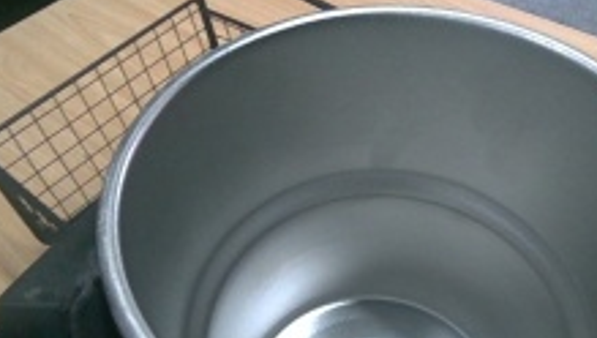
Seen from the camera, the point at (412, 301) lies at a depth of 130 mm.
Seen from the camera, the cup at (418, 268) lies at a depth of 126 mm.
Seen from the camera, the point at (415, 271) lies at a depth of 126 mm.
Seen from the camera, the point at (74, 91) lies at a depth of 435 mm.
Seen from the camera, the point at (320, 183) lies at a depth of 114 mm.
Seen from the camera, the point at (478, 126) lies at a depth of 102 mm.
